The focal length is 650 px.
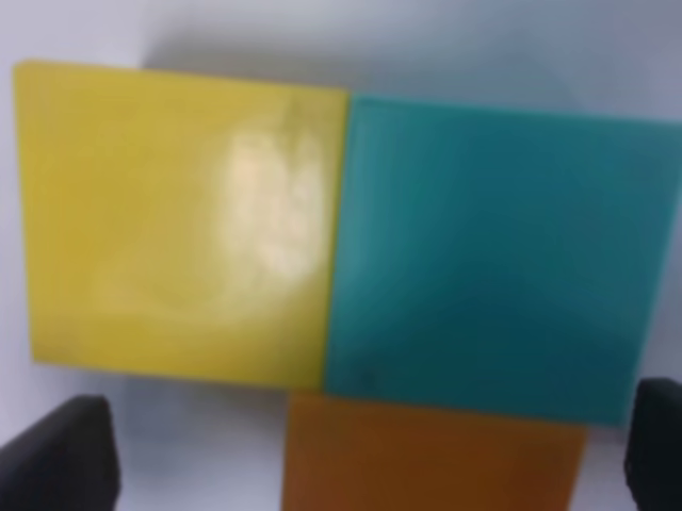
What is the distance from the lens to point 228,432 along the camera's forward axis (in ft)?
0.509

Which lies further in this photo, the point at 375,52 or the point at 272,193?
the point at 375,52

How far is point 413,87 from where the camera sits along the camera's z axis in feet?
0.440

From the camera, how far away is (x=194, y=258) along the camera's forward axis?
9.5 centimetres

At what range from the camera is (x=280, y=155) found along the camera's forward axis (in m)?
0.092

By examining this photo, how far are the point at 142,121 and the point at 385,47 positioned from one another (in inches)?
2.36

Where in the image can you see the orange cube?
(426, 452)

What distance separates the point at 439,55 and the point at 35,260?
8.5 centimetres

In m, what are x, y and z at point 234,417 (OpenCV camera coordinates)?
(-0.026, 0.038, 0.154)

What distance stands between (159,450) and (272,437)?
2.7 cm

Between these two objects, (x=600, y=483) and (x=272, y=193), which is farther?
(x=600, y=483)

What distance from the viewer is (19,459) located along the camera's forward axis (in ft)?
0.304

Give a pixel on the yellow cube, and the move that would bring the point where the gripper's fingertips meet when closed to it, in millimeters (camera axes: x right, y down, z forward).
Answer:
(175, 217), offset (-27, -35, -26)

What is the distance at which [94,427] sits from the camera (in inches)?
4.33

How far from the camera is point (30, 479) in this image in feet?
0.298

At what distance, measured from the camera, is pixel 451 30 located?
0.131m

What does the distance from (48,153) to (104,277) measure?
0.019m

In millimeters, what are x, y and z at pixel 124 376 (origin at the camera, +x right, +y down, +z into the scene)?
(-51, 28, 153)
